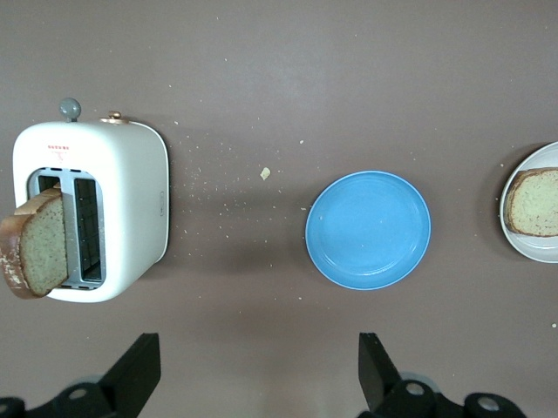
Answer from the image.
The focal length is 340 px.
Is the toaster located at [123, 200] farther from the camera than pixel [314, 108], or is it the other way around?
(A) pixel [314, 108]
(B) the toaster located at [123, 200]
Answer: (A) pixel [314, 108]
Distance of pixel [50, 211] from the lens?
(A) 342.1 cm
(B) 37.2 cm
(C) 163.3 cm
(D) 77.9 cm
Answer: (B) 37.2 cm
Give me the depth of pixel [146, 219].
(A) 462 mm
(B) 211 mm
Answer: (A) 462 mm
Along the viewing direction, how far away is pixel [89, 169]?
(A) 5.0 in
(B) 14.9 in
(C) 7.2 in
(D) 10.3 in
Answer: (B) 14.9 in
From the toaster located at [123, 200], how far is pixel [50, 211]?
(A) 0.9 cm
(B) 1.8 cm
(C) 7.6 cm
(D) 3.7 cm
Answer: (C) 7.6 cm
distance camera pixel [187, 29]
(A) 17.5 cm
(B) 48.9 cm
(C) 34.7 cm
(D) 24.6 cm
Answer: (B) 48.9 cm
